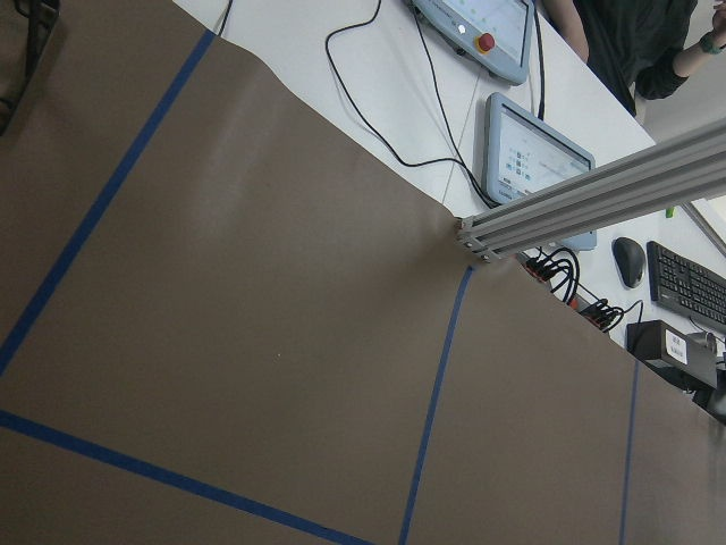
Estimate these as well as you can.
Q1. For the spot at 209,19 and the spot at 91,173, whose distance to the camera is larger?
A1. spot at 209,19

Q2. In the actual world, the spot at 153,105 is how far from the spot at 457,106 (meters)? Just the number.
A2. 0.570

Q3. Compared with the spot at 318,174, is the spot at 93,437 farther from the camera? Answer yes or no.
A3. No

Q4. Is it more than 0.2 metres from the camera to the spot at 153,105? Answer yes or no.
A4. Yes

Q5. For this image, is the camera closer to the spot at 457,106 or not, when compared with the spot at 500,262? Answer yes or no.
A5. No

